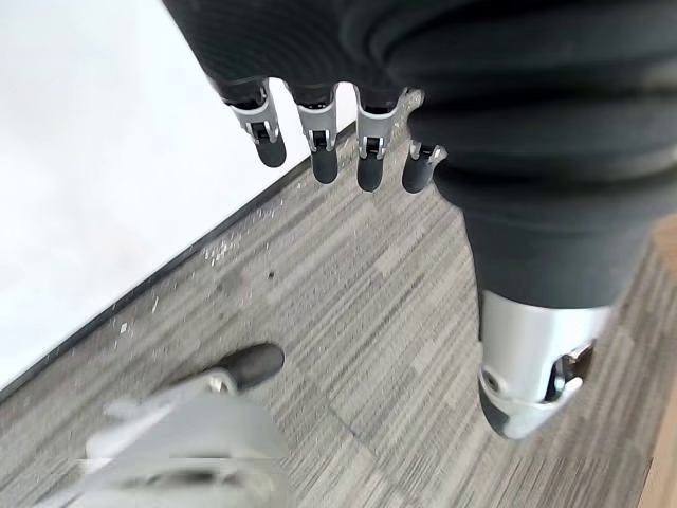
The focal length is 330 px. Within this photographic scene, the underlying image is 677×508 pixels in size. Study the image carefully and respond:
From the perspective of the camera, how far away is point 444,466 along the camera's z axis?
2.170ft

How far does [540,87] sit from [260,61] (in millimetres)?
58

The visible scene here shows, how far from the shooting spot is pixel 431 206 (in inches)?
31.66

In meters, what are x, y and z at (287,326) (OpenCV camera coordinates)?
(-0.108, 0.102, 0.615)

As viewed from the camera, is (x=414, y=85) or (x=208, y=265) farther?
(x=208, y=265)

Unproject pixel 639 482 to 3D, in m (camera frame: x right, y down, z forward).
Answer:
(0.780, 0.560, 0.876)

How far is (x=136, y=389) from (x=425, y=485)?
540 mm

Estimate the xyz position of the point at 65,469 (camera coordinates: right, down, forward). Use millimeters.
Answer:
(-402, 284, 476)

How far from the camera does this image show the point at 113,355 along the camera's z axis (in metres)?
0.522

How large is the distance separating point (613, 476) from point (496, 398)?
1093 mm

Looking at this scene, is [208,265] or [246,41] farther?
[208,265]

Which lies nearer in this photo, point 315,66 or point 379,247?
point 315,66

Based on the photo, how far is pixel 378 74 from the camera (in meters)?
0.072

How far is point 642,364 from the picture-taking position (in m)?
0.988

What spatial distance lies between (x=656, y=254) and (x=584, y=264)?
1375 millimetres

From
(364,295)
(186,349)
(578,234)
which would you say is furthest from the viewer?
(364,295)

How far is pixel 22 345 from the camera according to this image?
432 mm

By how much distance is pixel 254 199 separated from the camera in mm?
627

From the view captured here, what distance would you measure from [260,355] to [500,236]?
1.864 feet

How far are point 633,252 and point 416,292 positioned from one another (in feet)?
2.229

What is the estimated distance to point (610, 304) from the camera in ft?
0.228

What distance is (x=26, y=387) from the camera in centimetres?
47.9

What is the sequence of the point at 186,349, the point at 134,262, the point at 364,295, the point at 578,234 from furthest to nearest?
the point at 364,295 > the point at 186,349 > the point at 134,262 > the point at 578,234
